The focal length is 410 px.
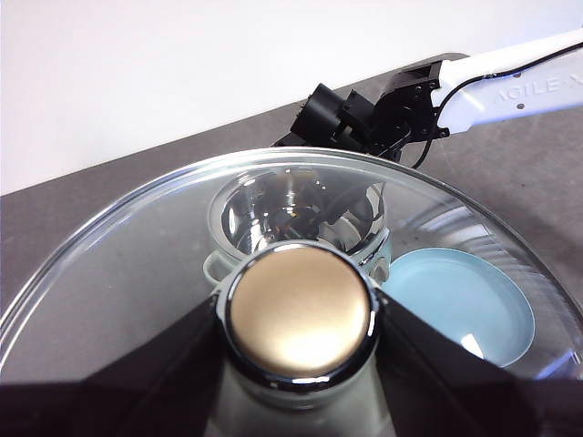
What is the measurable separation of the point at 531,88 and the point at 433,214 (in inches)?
10.75

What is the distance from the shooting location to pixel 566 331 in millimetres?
161

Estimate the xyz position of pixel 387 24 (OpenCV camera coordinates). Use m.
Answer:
(0.226, -0.495, 1.053)

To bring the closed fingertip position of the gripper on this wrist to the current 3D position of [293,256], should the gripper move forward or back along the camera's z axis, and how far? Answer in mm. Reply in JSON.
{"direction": "back", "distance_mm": 22}

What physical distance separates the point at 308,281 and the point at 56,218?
0.803 meters

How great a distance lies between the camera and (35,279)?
16.4 cm

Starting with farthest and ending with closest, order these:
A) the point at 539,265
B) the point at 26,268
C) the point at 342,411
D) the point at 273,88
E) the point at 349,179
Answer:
1. the point at 273,88
2. the point at 26,268
3. the point at 349,179
4. the point at 539,265
5. the point at 342,411

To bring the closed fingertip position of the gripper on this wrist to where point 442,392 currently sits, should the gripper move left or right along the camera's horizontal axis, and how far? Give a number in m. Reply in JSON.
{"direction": "right", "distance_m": 0.027}

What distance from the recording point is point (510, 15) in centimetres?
126.4

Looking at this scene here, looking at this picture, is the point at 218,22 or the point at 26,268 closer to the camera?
the point at 26,268

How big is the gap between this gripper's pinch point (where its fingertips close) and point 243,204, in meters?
0.082

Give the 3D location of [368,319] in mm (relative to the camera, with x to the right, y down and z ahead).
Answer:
(17, 24, 101)

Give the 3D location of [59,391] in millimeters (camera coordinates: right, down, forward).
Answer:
(-33, 24, 57)

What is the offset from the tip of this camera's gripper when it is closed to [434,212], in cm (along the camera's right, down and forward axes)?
(6.3, -3.0, 6.1)

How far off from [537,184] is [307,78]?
576mm

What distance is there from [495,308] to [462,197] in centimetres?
41.8

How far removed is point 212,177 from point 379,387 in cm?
12.1

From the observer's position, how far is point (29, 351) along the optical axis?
6.26 inches

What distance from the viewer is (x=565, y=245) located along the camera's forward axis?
2.101ft

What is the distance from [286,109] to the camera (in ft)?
3.334

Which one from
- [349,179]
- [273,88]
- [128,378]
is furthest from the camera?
[273,88]

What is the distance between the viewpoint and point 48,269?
16.7 cm

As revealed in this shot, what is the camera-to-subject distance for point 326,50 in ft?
3.323

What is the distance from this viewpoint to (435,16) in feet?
3.667

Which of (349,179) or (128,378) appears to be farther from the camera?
(349,179)

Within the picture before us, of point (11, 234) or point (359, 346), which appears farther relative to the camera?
point (11, 234)

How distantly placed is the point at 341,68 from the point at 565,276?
719 mm
